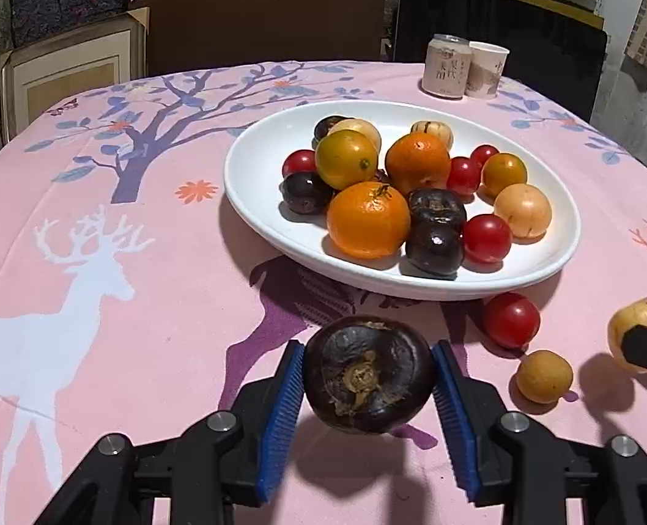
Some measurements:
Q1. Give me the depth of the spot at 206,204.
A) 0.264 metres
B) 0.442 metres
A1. A)

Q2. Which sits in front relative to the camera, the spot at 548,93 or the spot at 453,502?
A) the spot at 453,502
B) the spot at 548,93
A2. A)

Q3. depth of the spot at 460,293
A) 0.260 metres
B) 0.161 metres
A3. B)

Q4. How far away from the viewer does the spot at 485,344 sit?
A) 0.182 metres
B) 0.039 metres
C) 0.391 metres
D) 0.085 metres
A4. A)

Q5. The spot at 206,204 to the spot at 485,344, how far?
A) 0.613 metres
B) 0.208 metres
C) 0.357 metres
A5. B)

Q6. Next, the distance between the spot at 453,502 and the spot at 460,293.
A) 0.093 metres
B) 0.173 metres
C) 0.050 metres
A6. A)

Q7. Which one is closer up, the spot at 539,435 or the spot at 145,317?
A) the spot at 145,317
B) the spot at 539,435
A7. B)

